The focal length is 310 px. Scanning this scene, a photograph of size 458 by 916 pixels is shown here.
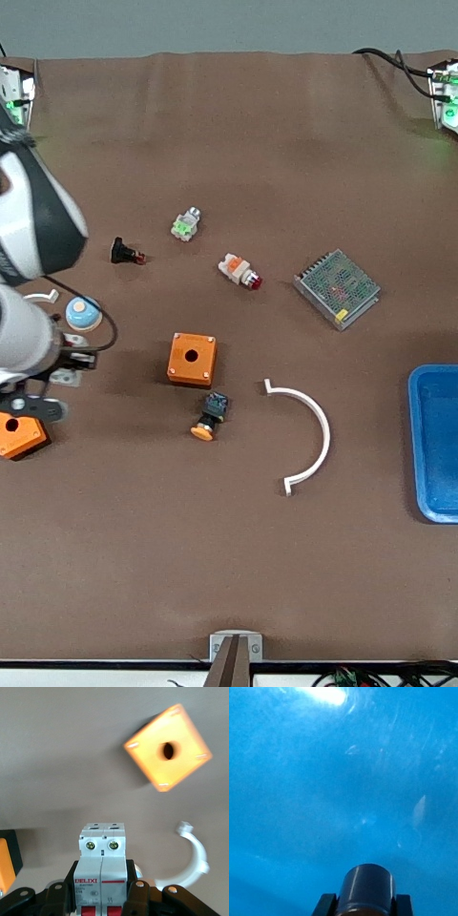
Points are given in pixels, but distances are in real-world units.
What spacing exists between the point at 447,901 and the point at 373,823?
0.078 metres

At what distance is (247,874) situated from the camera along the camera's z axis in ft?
0.726

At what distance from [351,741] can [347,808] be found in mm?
43

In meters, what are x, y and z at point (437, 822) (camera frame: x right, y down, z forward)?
(0.063, 0.014, 0.201)

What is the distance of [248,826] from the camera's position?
0.213 m

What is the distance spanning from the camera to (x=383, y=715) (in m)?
0.190

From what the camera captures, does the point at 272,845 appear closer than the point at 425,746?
No

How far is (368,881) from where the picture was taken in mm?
146

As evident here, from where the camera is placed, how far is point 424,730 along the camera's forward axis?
0.620 feet

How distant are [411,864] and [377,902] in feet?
0.275

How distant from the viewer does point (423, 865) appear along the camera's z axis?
0.683ft

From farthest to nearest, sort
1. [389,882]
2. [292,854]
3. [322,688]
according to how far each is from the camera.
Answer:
[292,854]
[322,688]
[389,882]

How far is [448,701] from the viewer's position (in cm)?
18.4

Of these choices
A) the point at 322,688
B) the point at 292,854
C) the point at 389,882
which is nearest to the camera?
the point at 389,882

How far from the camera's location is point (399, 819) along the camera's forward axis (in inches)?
7.98

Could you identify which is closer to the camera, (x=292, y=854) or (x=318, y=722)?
(x=318, y=722)

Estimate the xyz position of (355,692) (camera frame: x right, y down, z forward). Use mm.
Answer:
(8, -66, 188)

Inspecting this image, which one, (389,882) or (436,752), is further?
(436,752)

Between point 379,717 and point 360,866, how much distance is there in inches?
3.59

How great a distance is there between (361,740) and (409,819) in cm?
6.0

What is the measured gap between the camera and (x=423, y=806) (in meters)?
0.199

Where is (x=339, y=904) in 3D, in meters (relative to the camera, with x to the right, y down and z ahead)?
(-0.002, 0.046, 0.138)

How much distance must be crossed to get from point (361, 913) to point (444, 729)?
123mm
